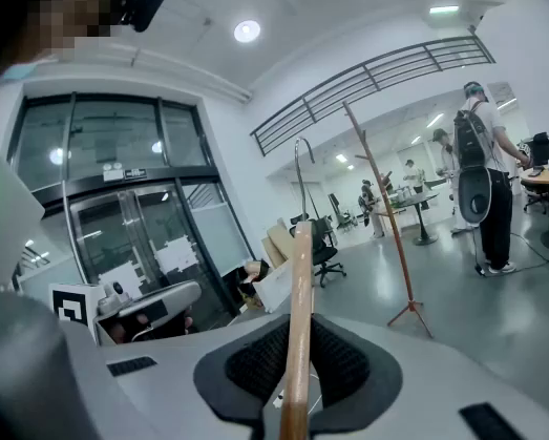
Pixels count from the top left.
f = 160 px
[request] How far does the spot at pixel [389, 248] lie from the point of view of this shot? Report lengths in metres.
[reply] ~2.687 m.
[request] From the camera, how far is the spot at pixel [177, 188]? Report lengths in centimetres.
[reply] ~270.0 cm.
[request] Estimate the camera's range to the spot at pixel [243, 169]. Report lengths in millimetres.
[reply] ~3777 mm.
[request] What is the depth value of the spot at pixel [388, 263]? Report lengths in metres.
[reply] ~2.174 m.
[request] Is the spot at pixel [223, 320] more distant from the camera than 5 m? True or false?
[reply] False.
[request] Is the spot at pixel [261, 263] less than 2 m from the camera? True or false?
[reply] False.
